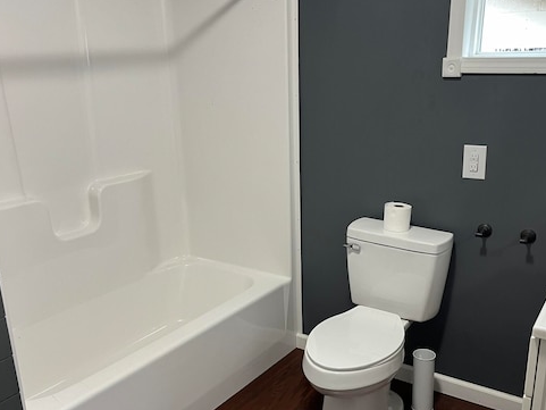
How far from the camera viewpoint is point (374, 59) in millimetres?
2217

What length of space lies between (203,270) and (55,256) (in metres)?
0.75

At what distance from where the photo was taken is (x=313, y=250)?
261 cm

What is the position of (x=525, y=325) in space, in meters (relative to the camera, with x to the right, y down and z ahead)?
(0.97, 0.46, 2.10)

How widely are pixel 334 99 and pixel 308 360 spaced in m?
1.07

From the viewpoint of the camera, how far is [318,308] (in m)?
2.67

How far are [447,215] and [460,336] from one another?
517 millimetres

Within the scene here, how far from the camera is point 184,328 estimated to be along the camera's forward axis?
2186mm

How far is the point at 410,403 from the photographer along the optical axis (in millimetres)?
2319

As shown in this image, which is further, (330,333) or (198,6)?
(198,6)

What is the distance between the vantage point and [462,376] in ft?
7.57

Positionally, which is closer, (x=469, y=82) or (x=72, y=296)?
(x=469, y=82)

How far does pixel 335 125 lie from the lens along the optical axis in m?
2.38

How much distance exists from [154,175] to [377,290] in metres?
1.26

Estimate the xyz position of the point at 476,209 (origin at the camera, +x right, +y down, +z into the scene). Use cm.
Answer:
(77, 2, 211)

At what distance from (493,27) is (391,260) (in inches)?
36.8

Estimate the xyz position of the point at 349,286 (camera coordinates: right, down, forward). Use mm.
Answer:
(347, 373, 2536)

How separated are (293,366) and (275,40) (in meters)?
1.49

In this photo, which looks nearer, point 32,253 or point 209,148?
point 32,253

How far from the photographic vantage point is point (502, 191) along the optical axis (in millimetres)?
2034

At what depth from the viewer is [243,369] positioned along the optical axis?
2.45 metres
